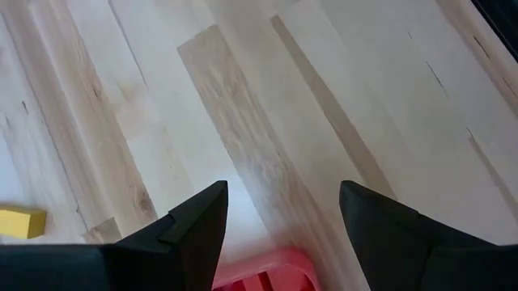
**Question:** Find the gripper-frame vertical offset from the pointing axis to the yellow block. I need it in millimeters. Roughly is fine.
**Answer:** down by 99mm

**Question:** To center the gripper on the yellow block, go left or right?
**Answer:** left

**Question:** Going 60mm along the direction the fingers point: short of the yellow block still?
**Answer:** yes

